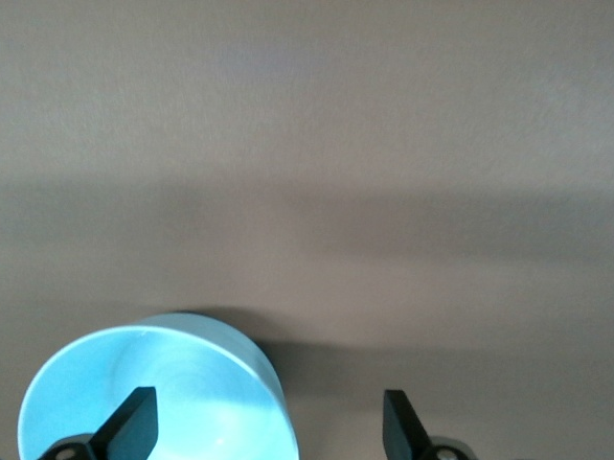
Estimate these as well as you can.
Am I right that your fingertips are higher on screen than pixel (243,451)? Yep.
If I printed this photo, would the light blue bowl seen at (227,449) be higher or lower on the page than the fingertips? In the photo, the light blue bowl seen at (227,449) appears lower than the fingertips.
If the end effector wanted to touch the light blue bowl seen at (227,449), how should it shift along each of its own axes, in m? Go 0.028 m to the left, 0.050 m down and 0.044 m forward.
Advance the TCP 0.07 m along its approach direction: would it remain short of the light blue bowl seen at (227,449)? nope
